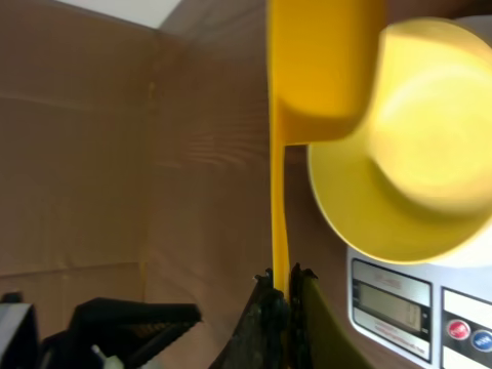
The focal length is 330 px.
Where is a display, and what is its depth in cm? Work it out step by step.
Pixel: (379, 301)
Edge pixels: (360, 292), (421, 320)
Apparent size = √((421 − 360)² + (320 − 292)²) = 67 px
Actual size ≈ 4.9 cm
Depth = focal length × actual size ÷ apparent size = 330 × 4.9 ÷ 67 = 24.1 cm
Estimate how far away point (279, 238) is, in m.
0.096
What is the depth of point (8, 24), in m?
0.686
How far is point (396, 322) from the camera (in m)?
0.235
